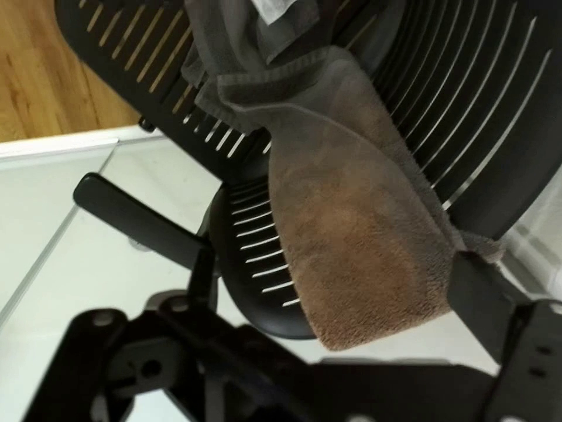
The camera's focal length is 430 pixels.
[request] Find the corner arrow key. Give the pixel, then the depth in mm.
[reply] I can't tell, because I don't see any corner arrow key.
[request] Checking: how far is the spot at pixel (76, 73) from my camera right now in mm? Answer in a sentence.
[reply] Looking through the camera, the spot at pixel (76, 73) is about 1208 mm away.
[request] The brown towel at (357, 252) is how far from the camera in mm? Answer in a sentence.
[reply] In camera coordinates, the brown towel at (357, 252) has a depth of 482 mm.
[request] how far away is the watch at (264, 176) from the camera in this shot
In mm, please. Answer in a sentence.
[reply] I'd need a view that shows the watch, and this one doesn't.
[request] Say the depth of the spot at pixel (318, 169). In mm, please. Answer in a sentence.
[reply] The spot at pixel (318, 169) lies at roughly 567 mm from the camera.
